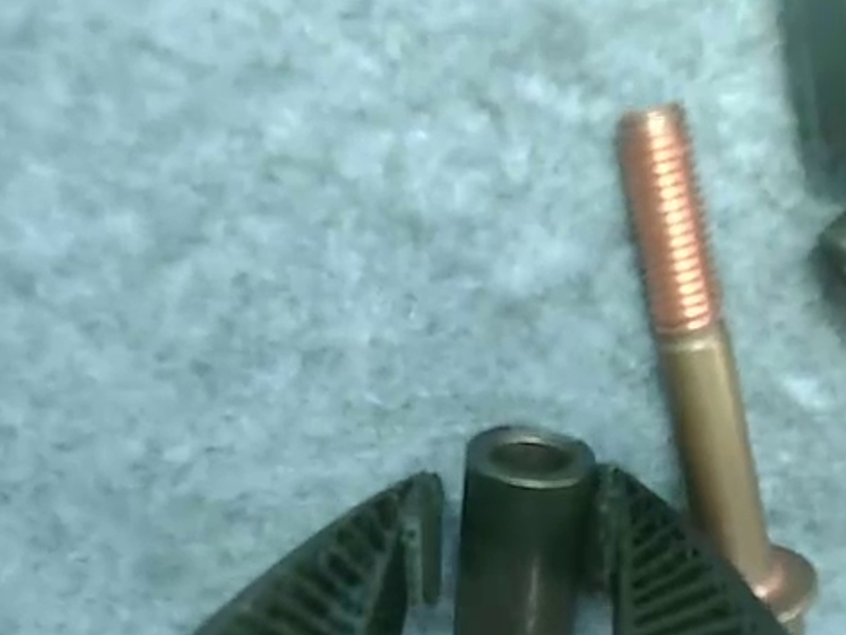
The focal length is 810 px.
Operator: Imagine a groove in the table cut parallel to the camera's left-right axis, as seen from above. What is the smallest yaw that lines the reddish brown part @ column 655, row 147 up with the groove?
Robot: 74°
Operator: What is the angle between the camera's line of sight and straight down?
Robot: 20°
